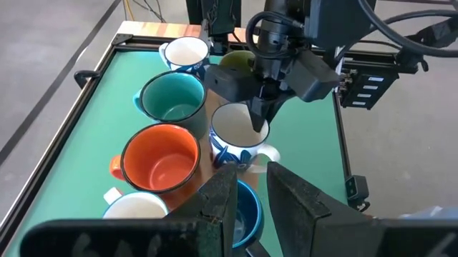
Q: If the image were flipped vertically, which would be further left, the orange mug at column 156, row 164 or the white blue-rimmed mug at column 237, row 143?
[A] the white blue-rimmed mug
[B] the orange mug
A: B
Q: Suppose the white blue-rimmed mug at column 237, row 143 slid a tiny bit left within the picture. Would its on-screen distance from the orange mug at column 156, row 164 grow?
[A] yes
[B] no
A: B
